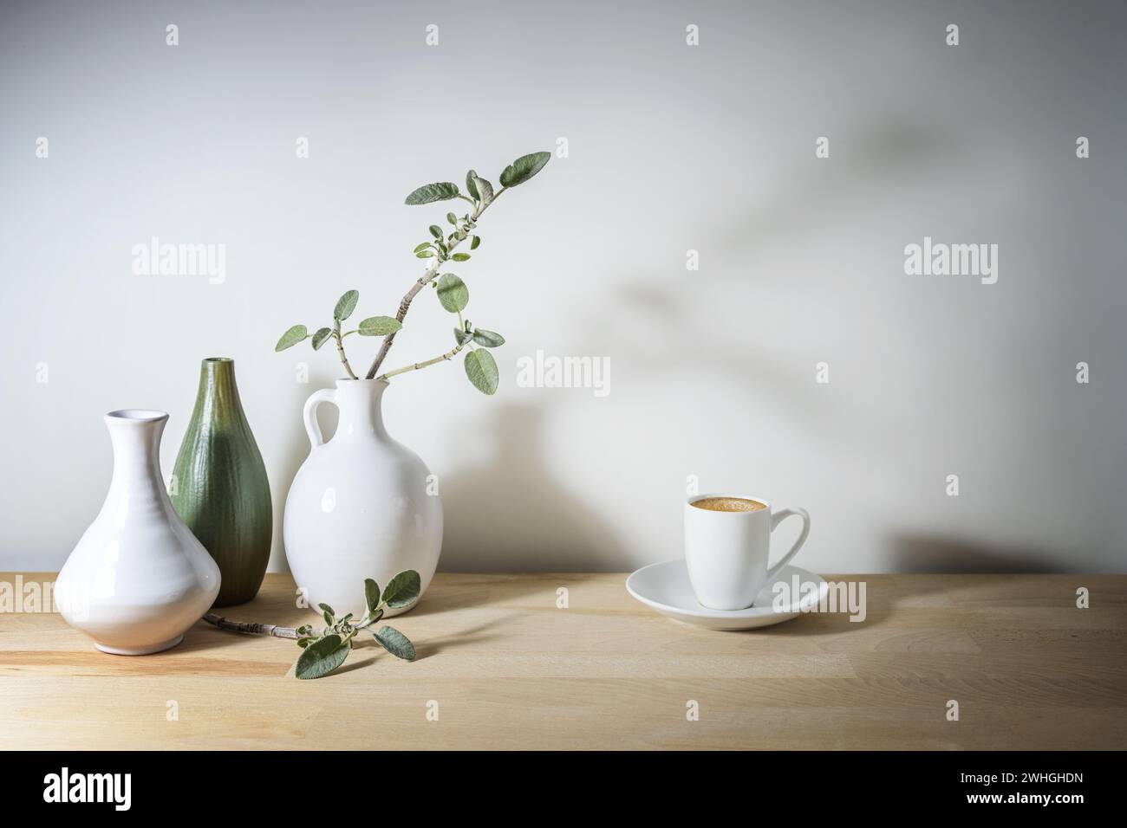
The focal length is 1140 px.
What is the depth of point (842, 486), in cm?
81.6
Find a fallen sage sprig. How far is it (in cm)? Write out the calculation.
Pixel: (342, 630)
Edges: (209, 623), (418, 596)
Apparent size = sqrt((418 - 209)^2 + (623 - 596)^2) = 211 px
True size: about 12.1 cm
Depth = focal length * true size / apparent size = 1140 * 12.1 / 211 = 65.4 cm
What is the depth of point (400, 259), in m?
0.79
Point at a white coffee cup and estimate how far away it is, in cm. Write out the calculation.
Pixel: (733, 550)
Edges: (693, 592), (780, 509)
Apparent size = sqrt((780 - 693)^2 + (592 - 509)^2) = 120 px
True size: about 7.3 cm
Depth = focal length * true size / apparent size = 1140 * 7.3 / 120 = 69.3 cm
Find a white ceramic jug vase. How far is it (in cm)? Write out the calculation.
Pixel: (360, 504)
Edges: (360, 379), (360, 617)
Apparent size = 617 - 379 = 238 px
True size: about 14.6 cm
Depth = focal length * true size / apparent size = 1140 * 14.6 / 238 = 69.9 cm
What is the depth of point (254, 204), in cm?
79.3
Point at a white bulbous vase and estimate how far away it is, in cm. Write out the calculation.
Pixel: (136, 553)
Edges: (134, 655), (139, 409)
Apparent size = sqrt((139 - 134)^2 + (655 - 409)^2) = 246 px
True size: about 13.9 cm
Depth = focal length * true size / apparent size = 1140 * 13.9 / 246 = 64.4 cm
